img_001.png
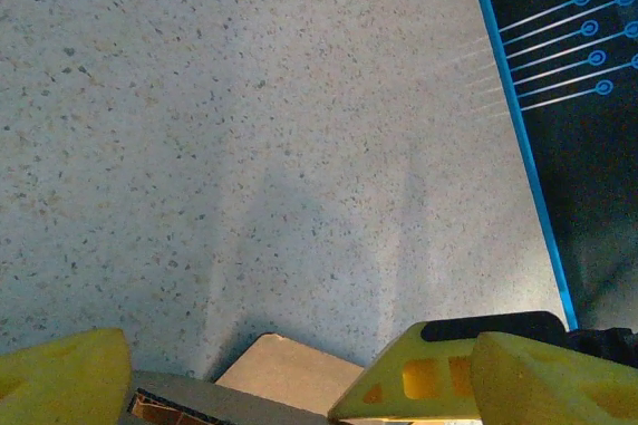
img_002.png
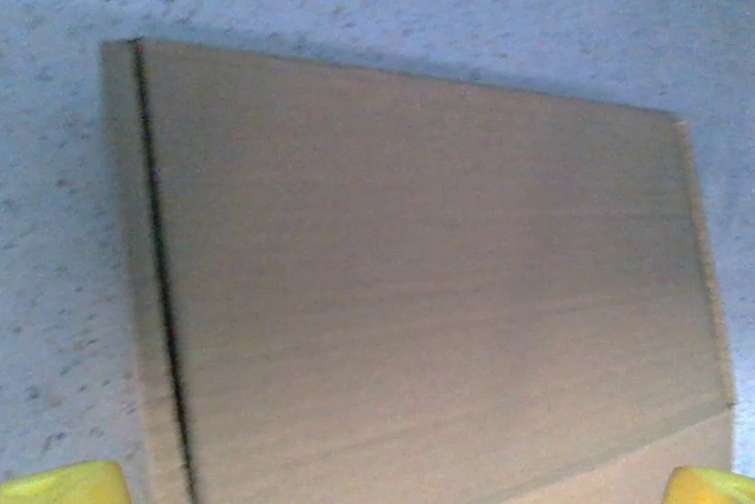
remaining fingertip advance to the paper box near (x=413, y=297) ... 0.10 m
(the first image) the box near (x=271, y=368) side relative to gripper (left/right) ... Left
